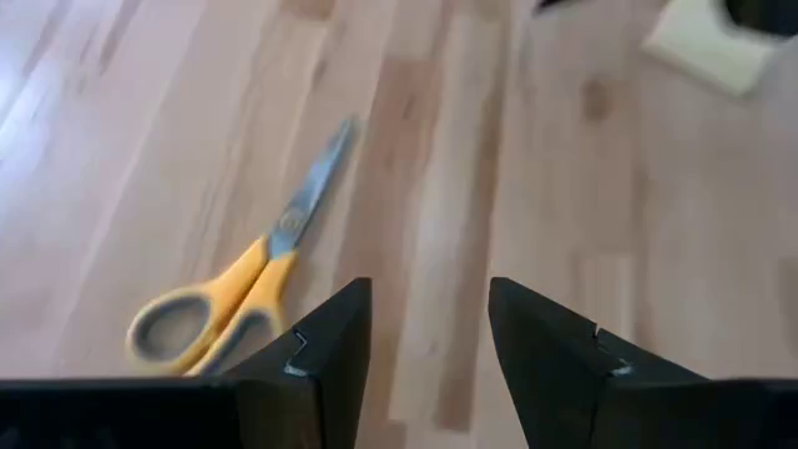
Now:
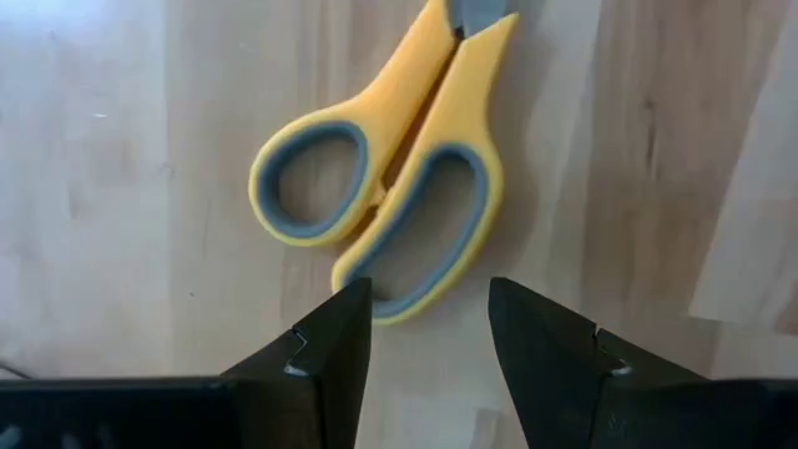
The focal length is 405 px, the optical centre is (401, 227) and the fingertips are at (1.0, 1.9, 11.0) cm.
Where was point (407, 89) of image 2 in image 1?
[237, 281]
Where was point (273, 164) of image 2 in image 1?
[150, 317]
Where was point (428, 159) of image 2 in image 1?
[244, 318]
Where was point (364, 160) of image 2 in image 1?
[205, 317]
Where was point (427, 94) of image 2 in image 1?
[248, 285]
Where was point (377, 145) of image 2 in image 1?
[215, 310]
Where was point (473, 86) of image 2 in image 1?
[270, 283]
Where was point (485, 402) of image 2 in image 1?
out of view
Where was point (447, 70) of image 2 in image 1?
[259, 275]
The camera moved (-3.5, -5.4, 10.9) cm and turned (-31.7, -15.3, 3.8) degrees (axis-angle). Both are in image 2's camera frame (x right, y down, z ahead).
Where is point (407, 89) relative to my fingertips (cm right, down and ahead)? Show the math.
In image 1: (237, 281)
Lens distortion: small
With the camera's turn undone = (237, 281) rotated by (31.7, 15.3, -3.8) degrees = (344, 57)
Disparity in x = 344 − 407 = -63 px
Pixels from centre = 344 − 401 = -57 px
Depth = (focal length × move right − pixels from centre × move ahead) ÷ disparity = (405 × (-3.5) − (-57) × 10.9) ÷ (-63) = (-1417.5 − (-621.3)) ÷ (-63) = -796.2 ÷ (-63) = 12.6 cm
Right of the camera = (x − centre x) × depth ÷ focal length = (407 − 401) × 12.6 ÷ 405 = 0.2 cm
Down from the camera = (y − centre y) × depth ÷ focal length = (89 − 227) × 12.6 ÷ 405 = -4.3 cm
From the fingertips = (right, down, depth) − fingertips = (0.2, -4.3, 12.6) − (1.0, 1.9, 11.0) = (-0.8, -6.2, 1.6) cm
Between the fingers? no
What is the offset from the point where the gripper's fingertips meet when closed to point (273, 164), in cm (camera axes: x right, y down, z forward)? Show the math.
In image 1: (150, 317)
Lens distortion: small
With the camera's turn undone = (150, 317) rotated by (31.7, 15.3, -3.8) degrees = (277, 100)
Disparity in y = 100 − 164 = -64 px
Pixels from centre = 100 − 227 = -127 px
Depth = (focal length × move down − pixels from centre × move ahead) ÷ disparity = (405 × (-5.4) − (-127) × 10.9) ÷ (-64) = (-2187 − (-1384.3)) ÷ (-64) = -802.7 ÷ (-64) = 12.5 cm
Right of the camera = (x − centre x) × depth ÷ focal length = (273 − 401) × 12.5 ÷ 405 = -4.0 cm
Down from the camera = (y − centre y) × depth ÷ focal length = (164 − 227) × 12.5 ÷ 405 = -1.9 cm
From the fingertips = (right, down, depth) − fingertips = (-4.0, -1.9, 12.5) − (1.0, 1.9, 11.0) = (-5.0, -3.8, 1.5) cm
Between the fingers? no
